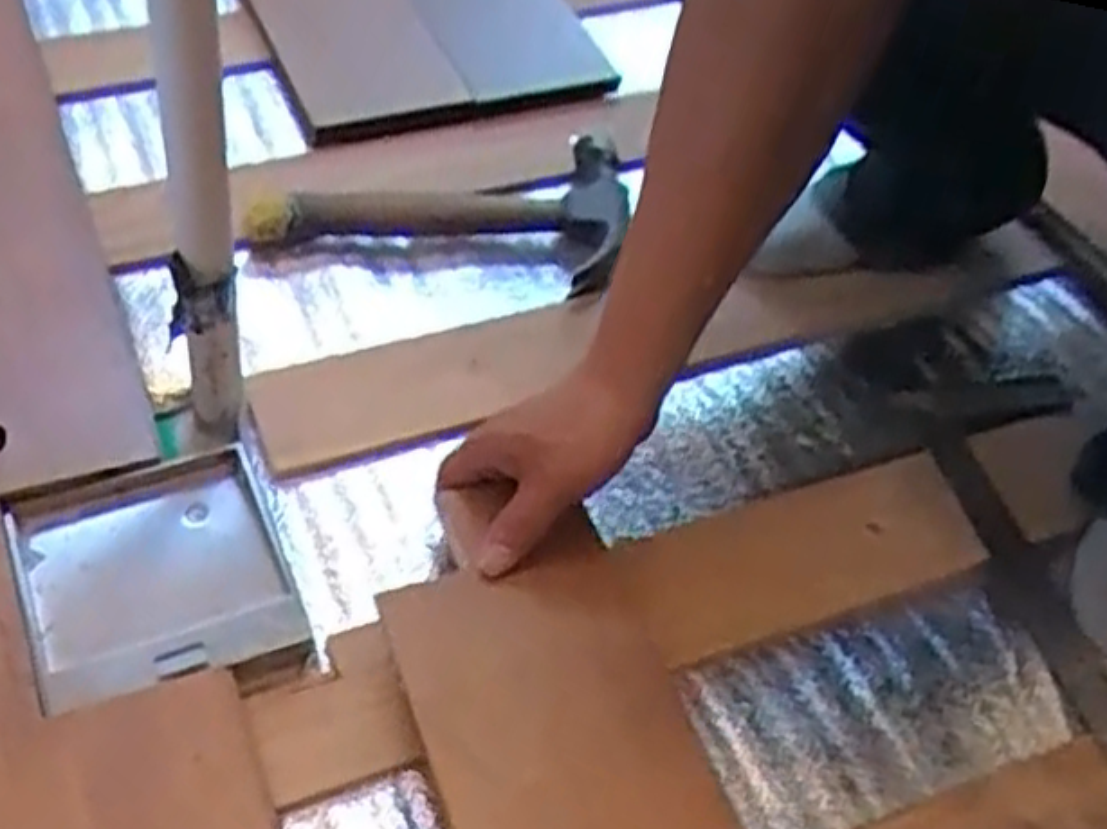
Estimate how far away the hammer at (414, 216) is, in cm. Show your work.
Edge pixels: (243, 240), (618, 167)
Real size across the line of sight ≈ 29.1 cm
Apparent size = sqrt((618 - 243)^2 + (240 - 167)^2) = 382 px
Focal length ≈ 1170 px
Depth = focal length * real size / apparent size = 1170 * 29.1 / 382 = 89.1 cm
